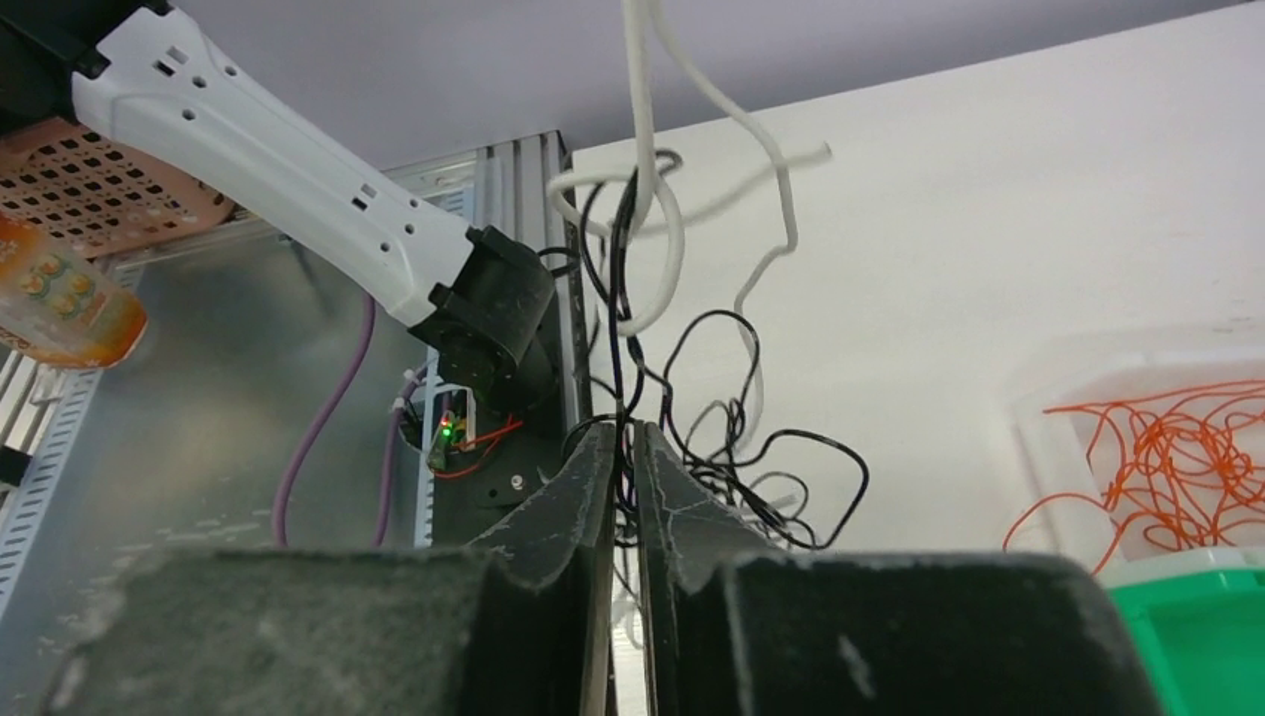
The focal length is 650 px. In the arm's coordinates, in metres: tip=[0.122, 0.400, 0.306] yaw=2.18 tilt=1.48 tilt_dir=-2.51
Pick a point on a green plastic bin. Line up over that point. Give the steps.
Green plastic bin: pixel (1197, 612)
Going straight down, the gripper lands at: (710, 654)
Error right in the image ≈ 0.249 m
Error up in the image ≈ 0.007 m
Image right, in the arm's axes = (cos(yaw), sin(yaw)) = (cos(2.18), sin(2.18)) = (-0.572, 0.820)
Image up, in the arm's axes = (-sin(yaw), cos(yaw)) = (-0.820, -0.572)
Move = error right × image right + error up × image up = 0.249 × (-0.572, 0.820) + 0.007 × (-0.820, -0.572) = (-0.148, 0.200) m
Target = tip + move = (0.122, 0.400) + (-0.148, 0.200) = (-0.026, 0.600) m
Distance to move = √((-0.148)² + 0.200²) = 0.249 m
Lined up to begin with (within 0.02 m)? 0.249 ≥ 0.02, so no
